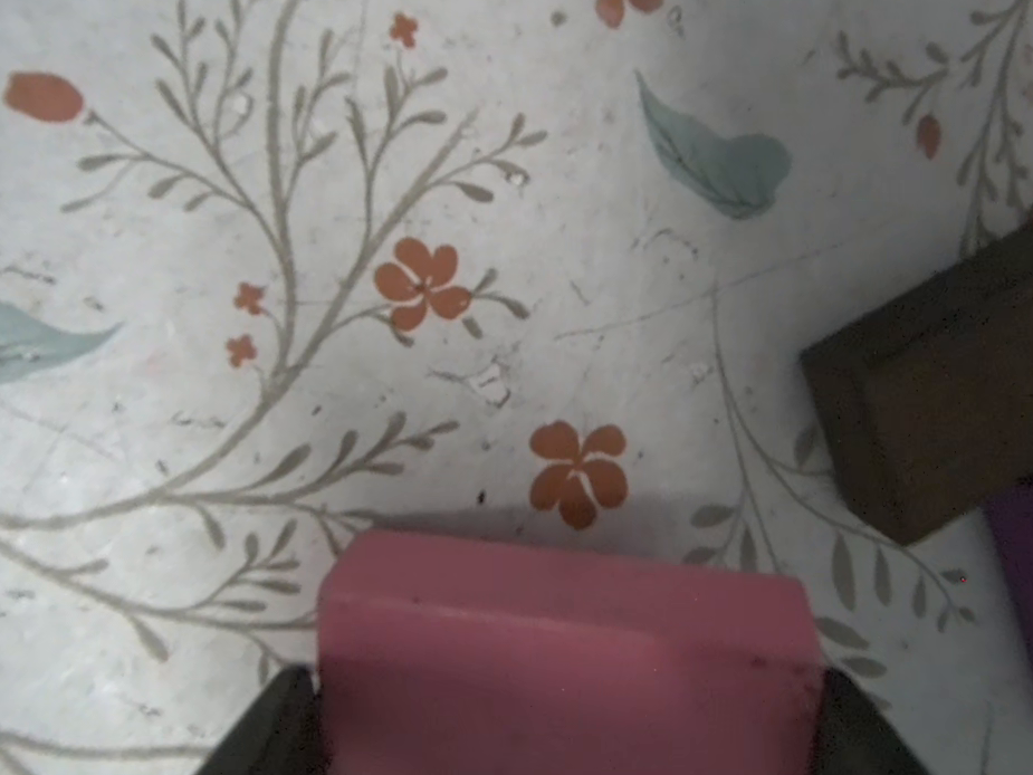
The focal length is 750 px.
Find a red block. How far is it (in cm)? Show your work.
Position in the image: (582, 694)
Edge pixels: (318, 661), (815, 723)
Size in the image = √((815 - 318)² + (723 - 661)²) = 501 px
Real size ≈ 5.9 cm
Distance = focal length × real size / size in the image = 750 × 5.9 / 501 = 8.8 cm
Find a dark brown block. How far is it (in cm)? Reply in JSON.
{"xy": [1029, 344], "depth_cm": 11.7}
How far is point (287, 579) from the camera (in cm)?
10.5
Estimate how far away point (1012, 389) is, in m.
0.118
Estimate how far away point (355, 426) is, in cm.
10.4
